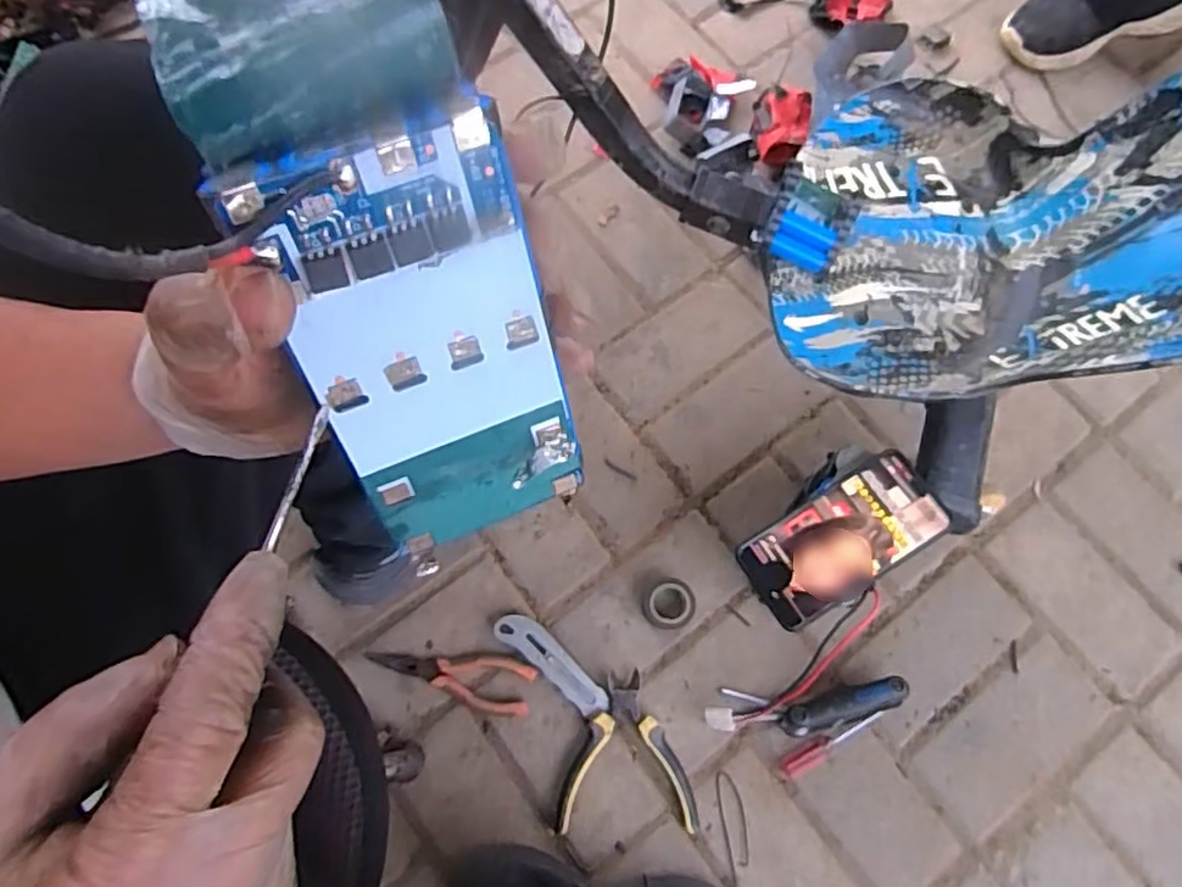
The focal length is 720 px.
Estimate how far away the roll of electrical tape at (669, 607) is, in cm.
70.8
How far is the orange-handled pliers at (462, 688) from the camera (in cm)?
68.7
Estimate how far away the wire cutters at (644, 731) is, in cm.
67.2
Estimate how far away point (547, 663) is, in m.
0.689
